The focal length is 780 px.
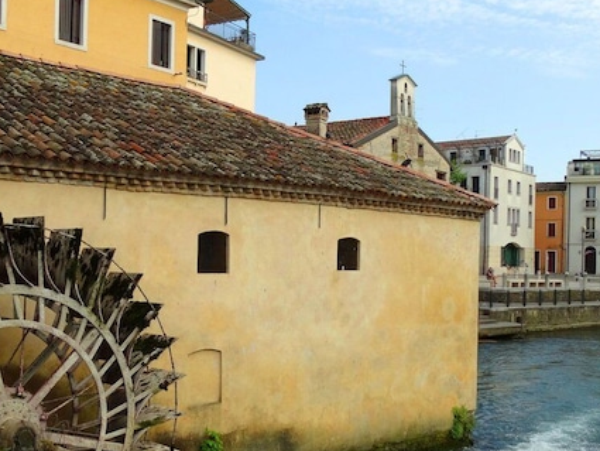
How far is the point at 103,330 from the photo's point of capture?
7.75 metres

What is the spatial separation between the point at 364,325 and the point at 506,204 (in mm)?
42293

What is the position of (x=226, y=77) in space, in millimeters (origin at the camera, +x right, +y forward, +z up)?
(-2570, 27194, 5145)

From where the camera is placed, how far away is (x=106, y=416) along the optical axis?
7736 mm

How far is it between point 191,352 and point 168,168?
2301 mm

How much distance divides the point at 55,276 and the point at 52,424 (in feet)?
5.47

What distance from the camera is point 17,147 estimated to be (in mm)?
8041

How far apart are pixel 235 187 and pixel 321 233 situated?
5.60 ft

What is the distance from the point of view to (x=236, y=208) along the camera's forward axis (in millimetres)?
10128

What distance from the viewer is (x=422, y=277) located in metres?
12.7

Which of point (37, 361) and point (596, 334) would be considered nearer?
point (37, 361)

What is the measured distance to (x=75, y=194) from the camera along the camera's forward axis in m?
8.63

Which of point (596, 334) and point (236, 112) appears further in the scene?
point (596, 334)

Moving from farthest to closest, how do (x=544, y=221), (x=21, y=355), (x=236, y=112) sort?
(x=544, y=221) → (x=236, y=112) → (x=21, y=355)

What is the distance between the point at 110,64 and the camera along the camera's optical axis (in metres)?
18.0

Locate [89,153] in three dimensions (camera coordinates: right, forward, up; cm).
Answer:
(-235, 863, 80)

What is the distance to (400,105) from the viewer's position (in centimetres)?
3989

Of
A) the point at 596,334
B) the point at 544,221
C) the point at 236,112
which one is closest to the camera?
the point at 236,112

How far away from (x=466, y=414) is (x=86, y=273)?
7.95 metres

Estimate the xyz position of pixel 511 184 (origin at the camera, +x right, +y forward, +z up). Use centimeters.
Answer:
(1411, 5293, 271)

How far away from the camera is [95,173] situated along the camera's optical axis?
869cm

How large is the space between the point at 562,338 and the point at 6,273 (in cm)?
2853

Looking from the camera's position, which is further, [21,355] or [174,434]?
[174,434]
